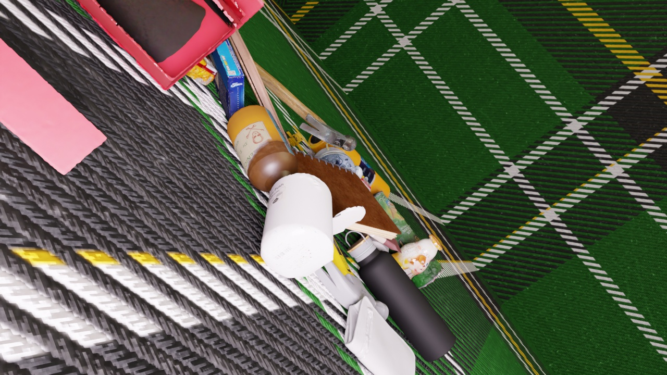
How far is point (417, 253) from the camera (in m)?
0.906
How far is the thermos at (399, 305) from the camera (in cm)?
74.6
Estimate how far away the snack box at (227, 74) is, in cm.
72.5
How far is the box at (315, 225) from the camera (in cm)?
55.5
